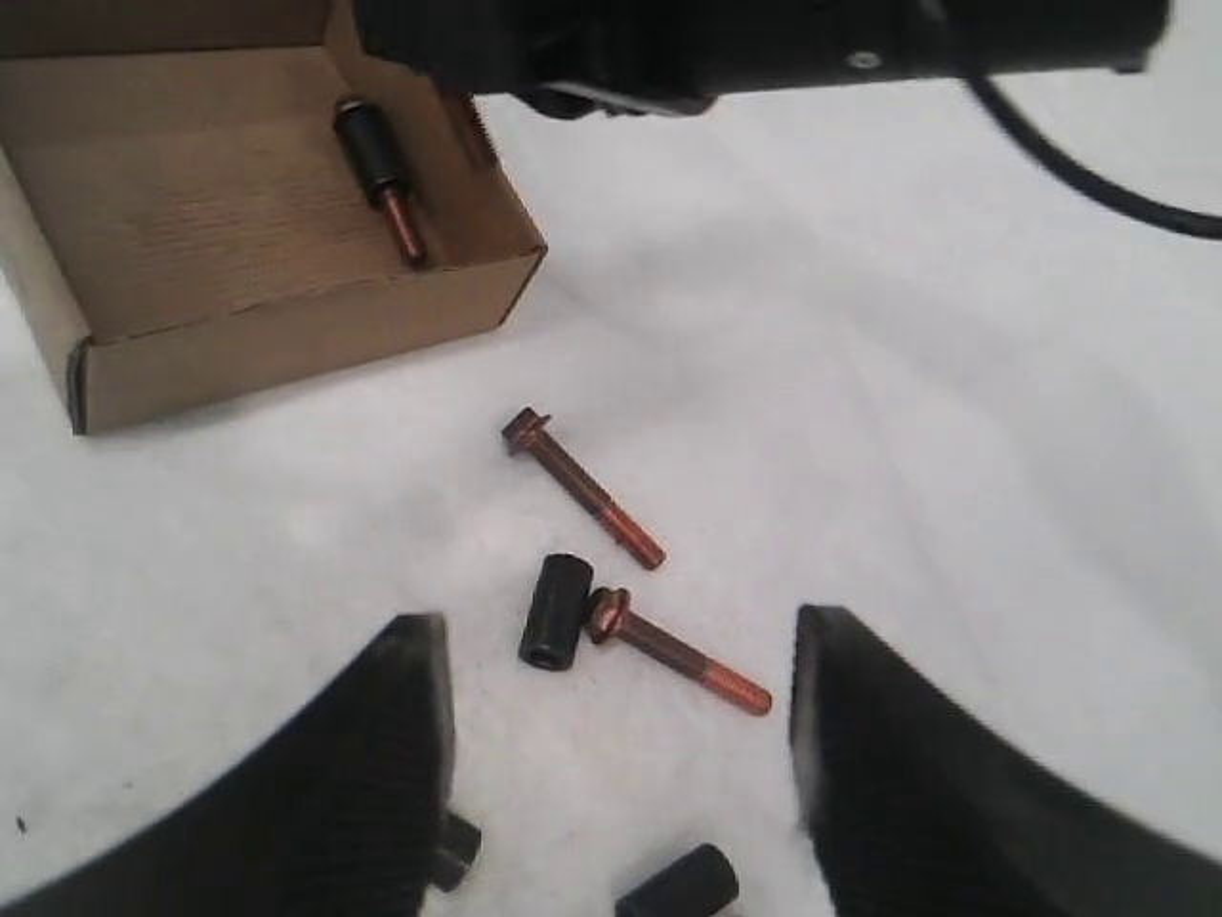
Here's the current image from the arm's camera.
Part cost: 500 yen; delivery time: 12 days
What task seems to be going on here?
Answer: Fitting sleeves onto bolts and boxing them
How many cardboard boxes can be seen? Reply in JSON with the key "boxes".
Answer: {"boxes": 1}
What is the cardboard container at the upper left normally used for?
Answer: Holding or packing items
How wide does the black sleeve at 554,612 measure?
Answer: around 1.7 cm
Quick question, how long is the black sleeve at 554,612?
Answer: around 3.6 cm
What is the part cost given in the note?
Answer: 500 yen
